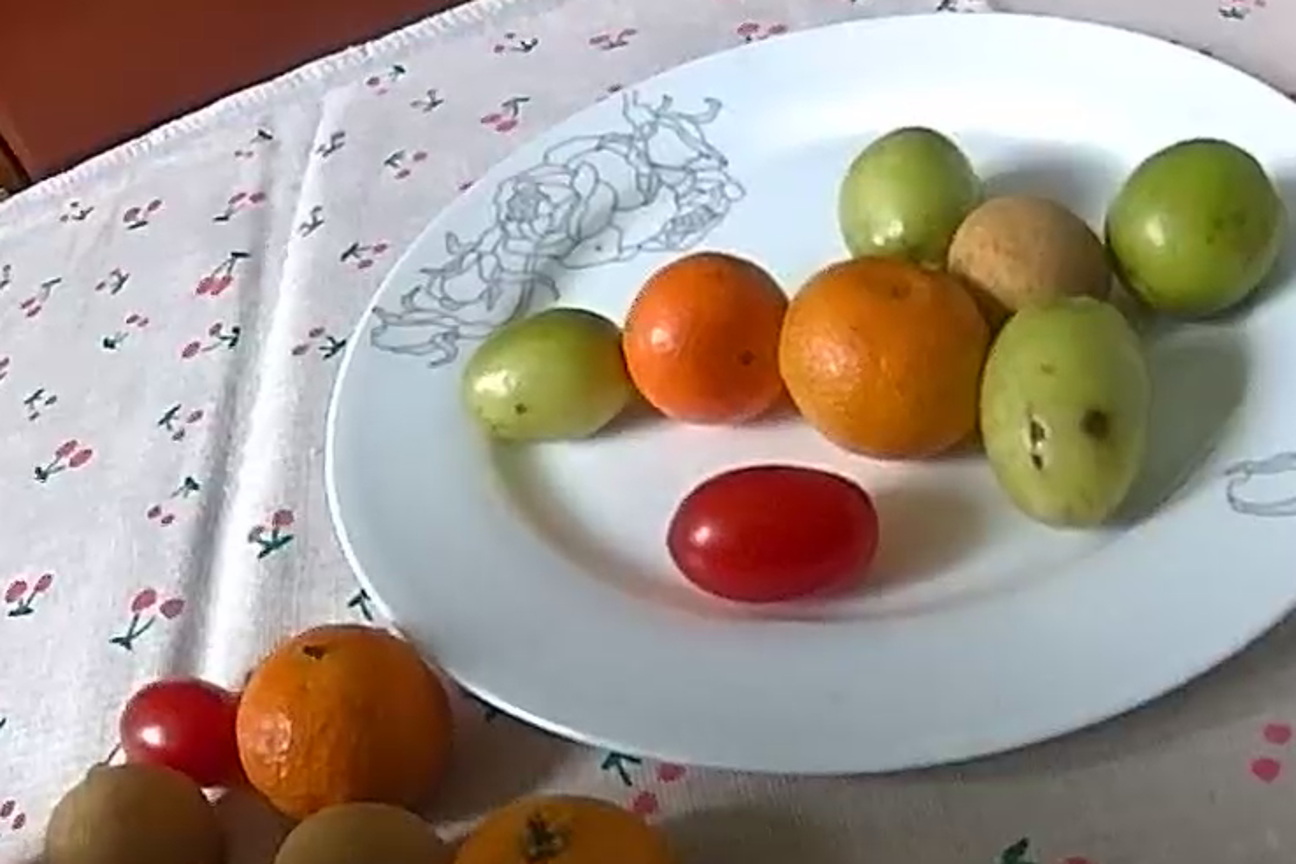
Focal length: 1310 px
At its longest, the cherry tomato near [771, 529] measures roughly 32 mm.
A string stretched from the cherry tomato near [771, 529] to the white plate near [987, 633] would measure 35 mm.
The width of the cherry tomato near [771, 529] is 20 mm.
